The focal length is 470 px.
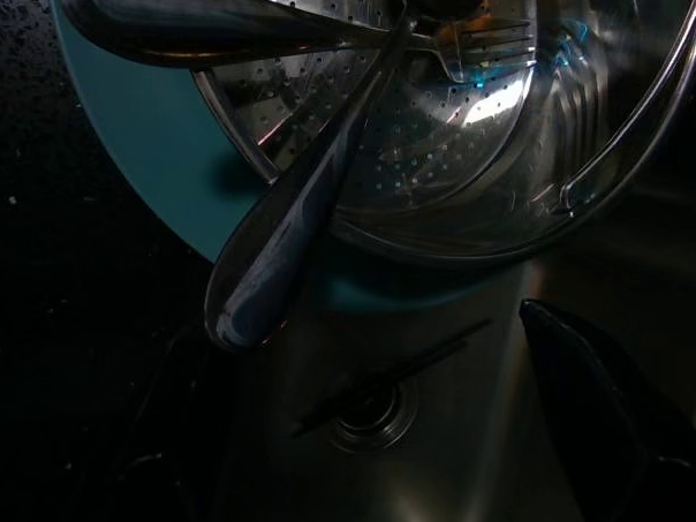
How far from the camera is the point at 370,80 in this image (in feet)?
0.387

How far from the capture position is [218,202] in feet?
0.491

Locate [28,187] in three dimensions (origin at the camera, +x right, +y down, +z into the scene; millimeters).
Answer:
(-105, -24, 149)

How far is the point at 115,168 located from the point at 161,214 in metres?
0.028

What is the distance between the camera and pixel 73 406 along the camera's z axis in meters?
0.166

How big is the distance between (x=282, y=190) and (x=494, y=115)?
131 millimetres

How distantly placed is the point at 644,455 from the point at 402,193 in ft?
0.441

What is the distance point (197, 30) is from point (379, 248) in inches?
2.44

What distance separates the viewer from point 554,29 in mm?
173

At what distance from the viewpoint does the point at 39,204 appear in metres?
0.151

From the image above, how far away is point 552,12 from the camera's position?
6.73 inches

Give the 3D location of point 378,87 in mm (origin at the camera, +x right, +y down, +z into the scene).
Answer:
(8, -45, 118)

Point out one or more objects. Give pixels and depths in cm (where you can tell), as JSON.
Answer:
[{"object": "sink drain", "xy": [373, 410]}, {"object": "perforated insert", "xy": [437, 128], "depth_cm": 18.7}]

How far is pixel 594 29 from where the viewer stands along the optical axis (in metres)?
0.159

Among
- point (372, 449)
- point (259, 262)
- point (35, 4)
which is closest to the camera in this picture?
point (259, 262)

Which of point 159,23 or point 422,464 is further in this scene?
point 422,464

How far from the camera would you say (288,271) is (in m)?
0.087

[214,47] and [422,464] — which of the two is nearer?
[214,47]
